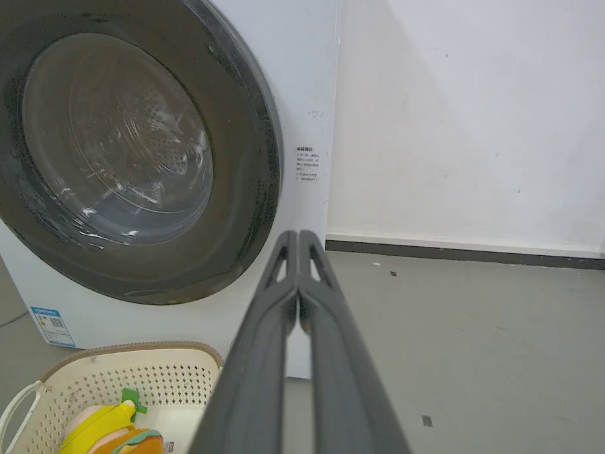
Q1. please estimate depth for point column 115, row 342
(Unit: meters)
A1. 0.641 meters.

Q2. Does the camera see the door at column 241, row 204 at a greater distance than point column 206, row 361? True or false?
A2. False.

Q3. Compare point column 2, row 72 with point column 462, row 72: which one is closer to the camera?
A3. Point column 2, row 72.

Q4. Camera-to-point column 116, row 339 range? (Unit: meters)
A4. 0.633 meters.

